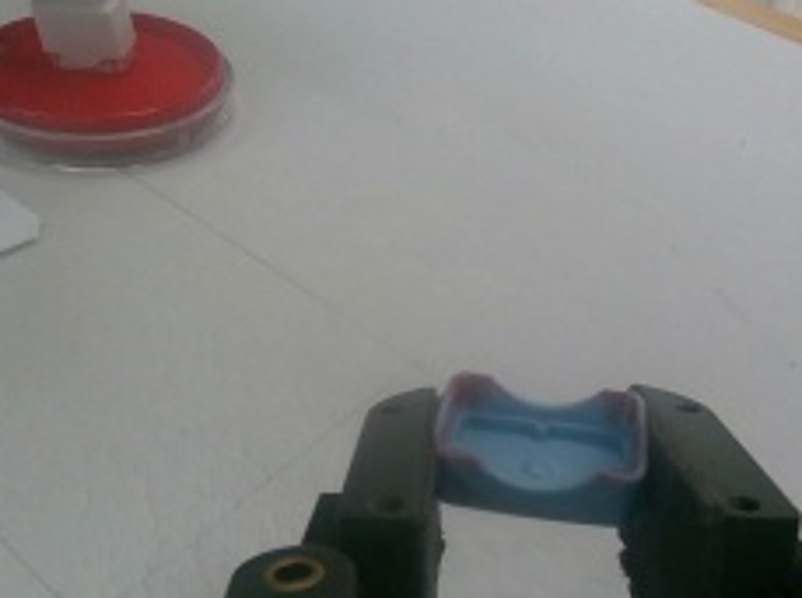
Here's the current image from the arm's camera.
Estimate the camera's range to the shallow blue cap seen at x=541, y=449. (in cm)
about 8.3 cm

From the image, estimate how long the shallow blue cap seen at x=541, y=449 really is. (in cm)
about 2.3 cm

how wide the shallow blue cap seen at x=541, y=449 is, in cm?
about 1.3 cm

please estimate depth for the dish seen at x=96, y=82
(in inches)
about 9.1 in

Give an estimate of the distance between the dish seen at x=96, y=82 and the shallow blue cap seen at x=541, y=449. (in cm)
about 21.8 cm

